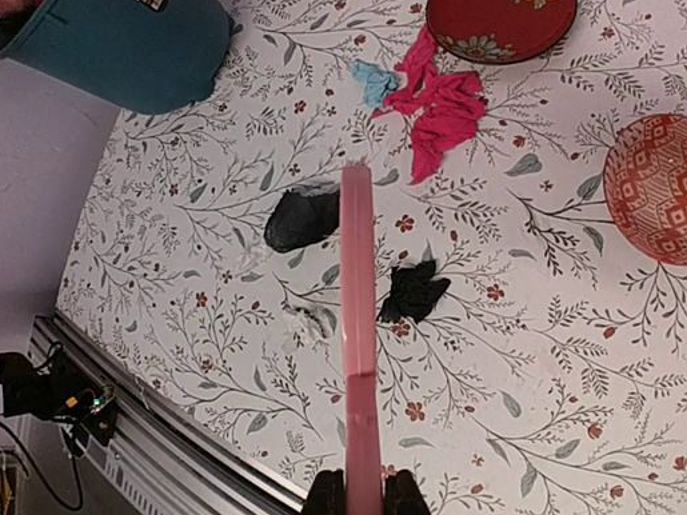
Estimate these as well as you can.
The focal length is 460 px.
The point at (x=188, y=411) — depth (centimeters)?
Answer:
49.1 cm
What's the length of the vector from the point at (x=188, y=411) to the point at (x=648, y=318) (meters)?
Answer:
0.481 m
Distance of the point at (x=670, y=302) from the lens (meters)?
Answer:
0.295 m
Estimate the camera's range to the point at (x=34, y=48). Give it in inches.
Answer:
14.8 in
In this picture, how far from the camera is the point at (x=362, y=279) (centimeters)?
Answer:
13.2 cm
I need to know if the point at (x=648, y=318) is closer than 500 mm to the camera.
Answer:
yep
